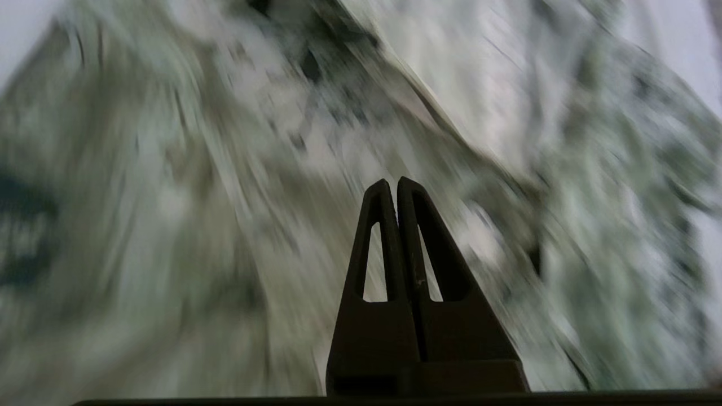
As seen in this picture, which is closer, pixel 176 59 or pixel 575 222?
pixel 176 59

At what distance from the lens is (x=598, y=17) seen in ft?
1.05

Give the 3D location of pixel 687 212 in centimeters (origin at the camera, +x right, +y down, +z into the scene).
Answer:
(32.3, 0.6, 35.7)

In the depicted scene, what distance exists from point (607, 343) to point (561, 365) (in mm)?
60

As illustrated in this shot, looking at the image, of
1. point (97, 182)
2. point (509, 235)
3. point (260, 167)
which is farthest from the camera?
point (509, 235)

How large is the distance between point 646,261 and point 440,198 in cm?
22.6

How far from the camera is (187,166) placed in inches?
6.61

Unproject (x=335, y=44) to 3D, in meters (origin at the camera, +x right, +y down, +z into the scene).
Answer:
(-0.016, -0.101, 0.228)

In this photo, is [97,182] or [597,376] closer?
[97,182]

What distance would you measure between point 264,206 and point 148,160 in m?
0.05

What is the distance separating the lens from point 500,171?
0.25 meters

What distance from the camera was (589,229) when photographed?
287mm

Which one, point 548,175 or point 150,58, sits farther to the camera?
point 548,175

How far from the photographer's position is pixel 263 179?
0.19 metres

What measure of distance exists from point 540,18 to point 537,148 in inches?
4.53

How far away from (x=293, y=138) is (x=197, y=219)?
0.219 feet

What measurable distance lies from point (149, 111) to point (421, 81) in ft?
0.51

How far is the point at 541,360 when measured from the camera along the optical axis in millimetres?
242

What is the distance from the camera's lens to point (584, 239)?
0.927 feet

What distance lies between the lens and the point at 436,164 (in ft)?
0.76

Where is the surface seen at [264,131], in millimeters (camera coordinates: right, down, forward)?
(-51, -40, 194)

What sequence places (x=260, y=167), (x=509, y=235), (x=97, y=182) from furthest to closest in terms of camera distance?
(x=509, y=235) → (x=260, y=167) → (x=97, y=182)

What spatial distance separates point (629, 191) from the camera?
0.32 metres
